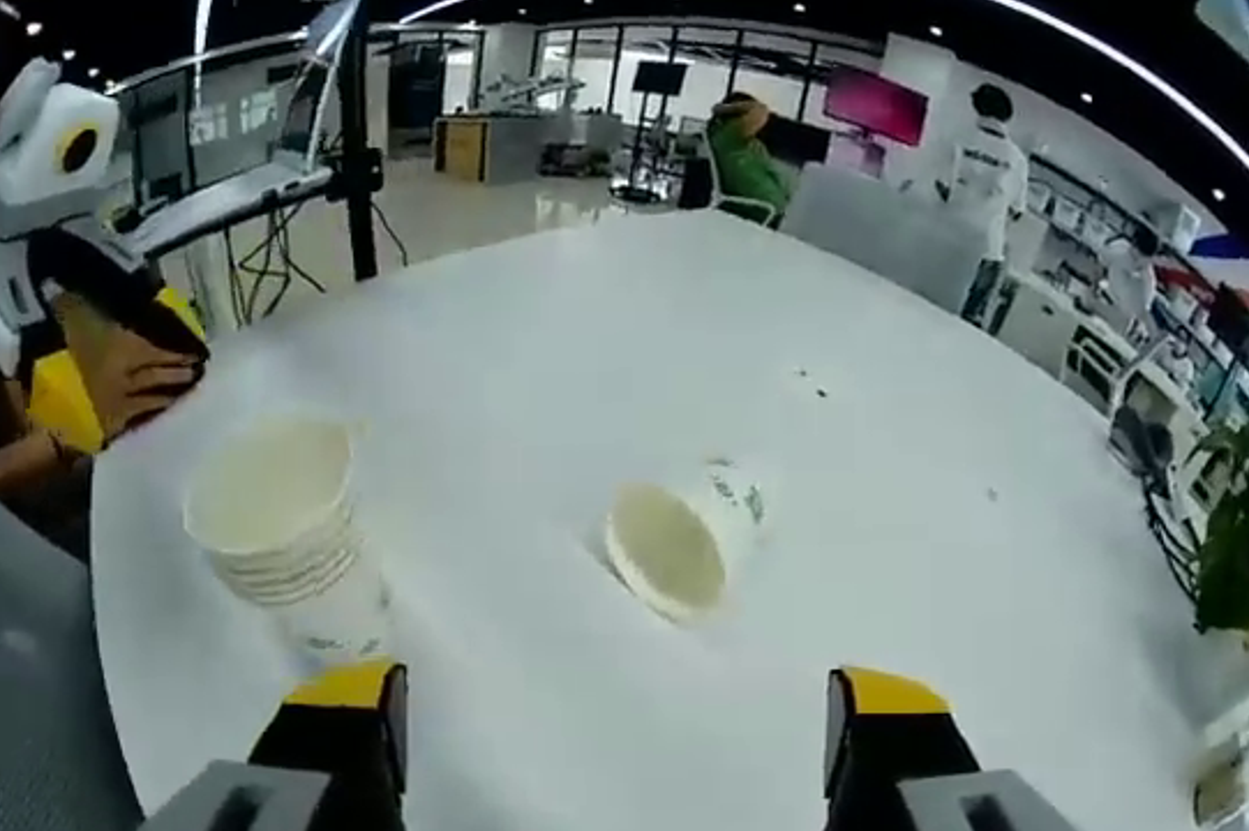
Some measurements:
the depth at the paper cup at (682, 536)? approximately 22.2 cm
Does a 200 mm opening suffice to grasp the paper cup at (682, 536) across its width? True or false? true
